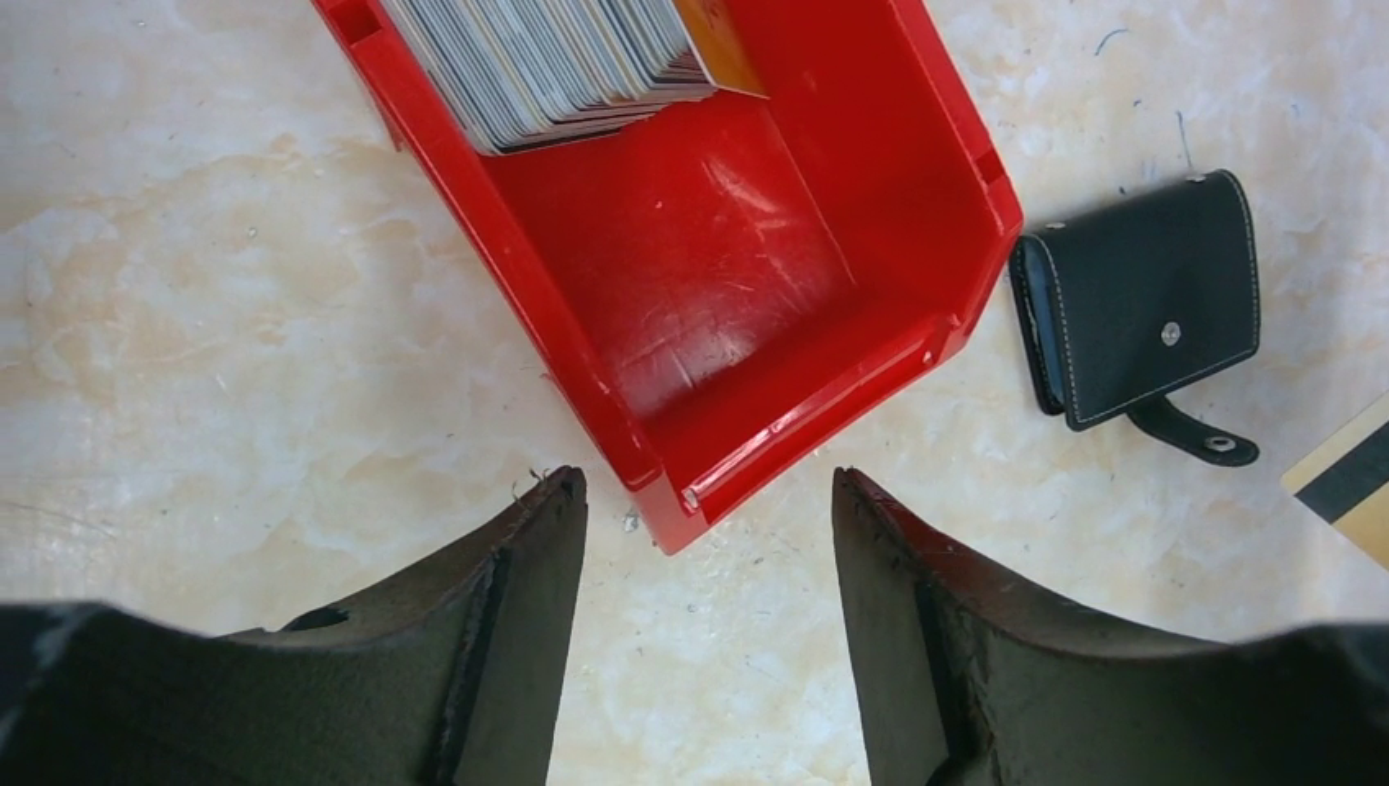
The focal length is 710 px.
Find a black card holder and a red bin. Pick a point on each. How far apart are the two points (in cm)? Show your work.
Black card holder: at (1135, 277), depth ≈ 26.7 cm
Red bin: at (744, 252), depth ≈ 23.8 cm
Offset across the image ≈ 15.1 cm
Depth offset = 26.7 - 23.8 = 2.9 cm
Distance = √(offset across the image² + depth offset²) = √(15.1² + 2.9²) = 15.4 cm
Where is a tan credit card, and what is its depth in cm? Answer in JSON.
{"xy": [1339, 478], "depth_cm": 21.8}
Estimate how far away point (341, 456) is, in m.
0.21
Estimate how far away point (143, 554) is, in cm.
19.5
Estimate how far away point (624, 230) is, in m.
0.23
